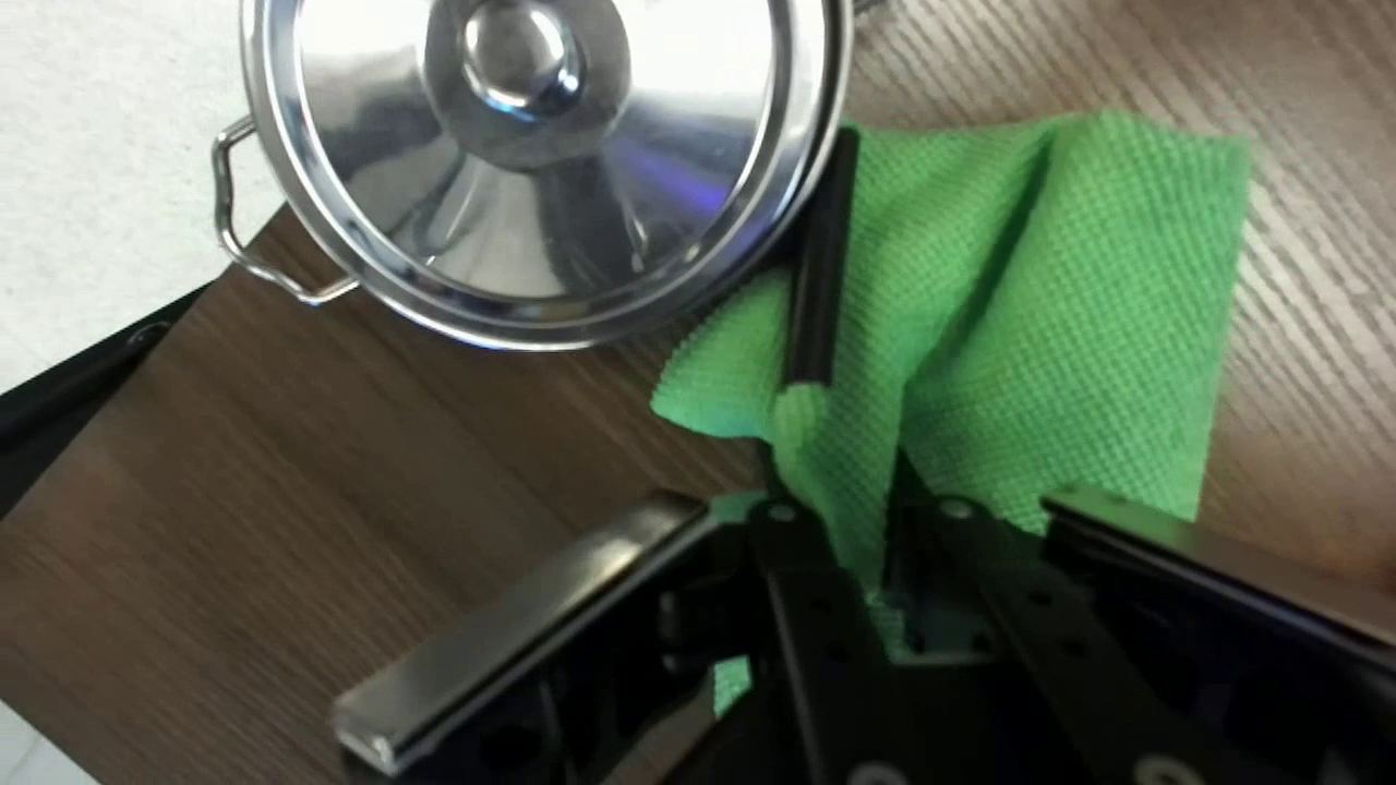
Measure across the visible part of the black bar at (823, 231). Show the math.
Physical size ≈ 4.5 cm
Endpoints: (805, 384), (836, 135)
Size in the image = √((836 - 805)² + (384 - 135)²) = 251 px
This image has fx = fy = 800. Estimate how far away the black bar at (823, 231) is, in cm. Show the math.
Distance from the camera = focal length · physical size / size in the image = 800 · 4.5 / 251 = 14.3 cm
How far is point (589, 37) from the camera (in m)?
0.129
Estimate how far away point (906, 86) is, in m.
0.164
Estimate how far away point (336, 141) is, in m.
0.138
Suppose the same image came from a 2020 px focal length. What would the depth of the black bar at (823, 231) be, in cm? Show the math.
Distance from the camera = focal length · physical size / size in the image = 2020 · 4.5 / 251 = 36.2 cm
